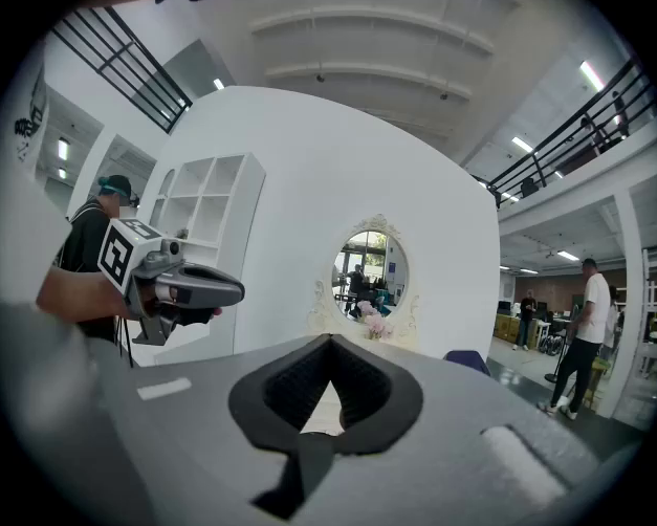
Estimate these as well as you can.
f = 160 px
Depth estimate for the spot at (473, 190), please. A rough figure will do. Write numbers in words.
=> Eight hundred eighty-four millimetres
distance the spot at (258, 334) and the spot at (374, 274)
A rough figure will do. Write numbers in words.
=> Eight hundred forty-eight millimetres
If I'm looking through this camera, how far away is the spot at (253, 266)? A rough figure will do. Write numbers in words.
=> Nine hundred ninety-two millimetres
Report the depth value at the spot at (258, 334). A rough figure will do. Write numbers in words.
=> Nine hundred fifty-three millimetres
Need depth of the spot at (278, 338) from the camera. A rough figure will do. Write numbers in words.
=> Nine hundred thirty-seven millimetres
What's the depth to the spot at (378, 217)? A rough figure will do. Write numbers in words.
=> Eight hundred eighty-two millimetres
